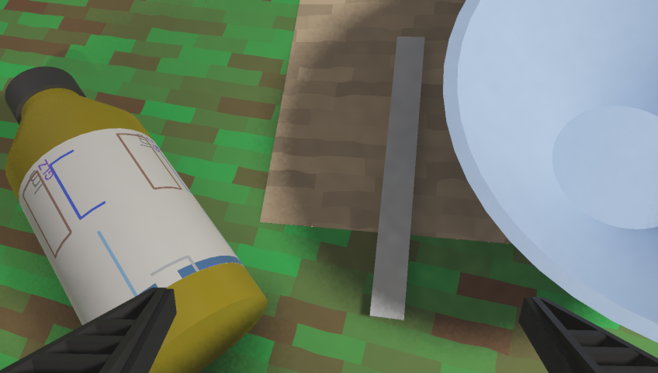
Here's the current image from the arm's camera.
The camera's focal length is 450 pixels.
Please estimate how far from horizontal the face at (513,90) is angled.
51 deg
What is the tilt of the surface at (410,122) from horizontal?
0 deg
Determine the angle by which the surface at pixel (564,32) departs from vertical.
39 deg
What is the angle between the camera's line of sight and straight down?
22 deg
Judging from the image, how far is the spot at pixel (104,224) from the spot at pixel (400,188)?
5 inches
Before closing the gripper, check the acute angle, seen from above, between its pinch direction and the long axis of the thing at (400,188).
84 deg
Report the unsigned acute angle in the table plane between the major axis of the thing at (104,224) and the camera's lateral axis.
51 deg
